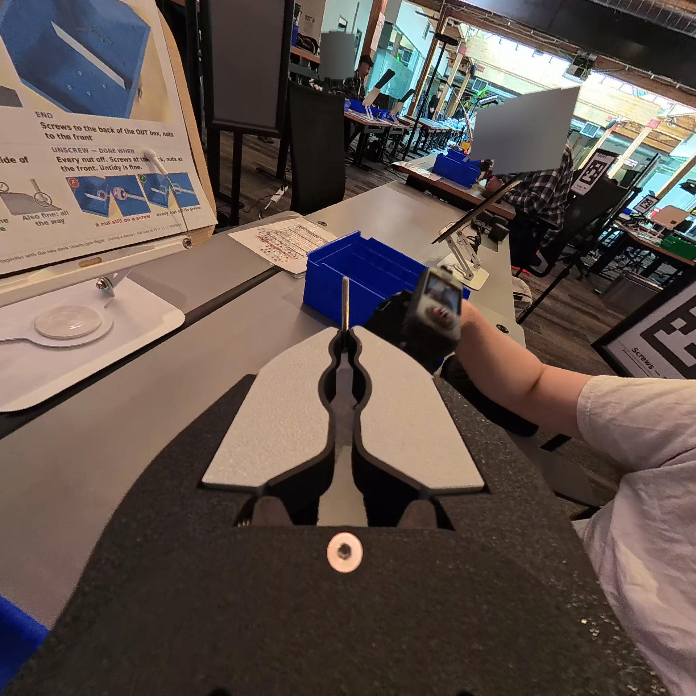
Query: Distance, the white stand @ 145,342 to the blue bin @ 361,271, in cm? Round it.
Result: 46 centimeters.
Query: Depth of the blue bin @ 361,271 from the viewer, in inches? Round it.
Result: 27 inches.
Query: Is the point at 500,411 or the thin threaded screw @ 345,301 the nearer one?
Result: The thin threaded screw @ 345,301.
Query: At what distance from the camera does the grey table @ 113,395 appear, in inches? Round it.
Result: 13 inches.
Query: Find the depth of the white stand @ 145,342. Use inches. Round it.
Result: 15 inches.
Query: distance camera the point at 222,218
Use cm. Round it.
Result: 203 centimeters.
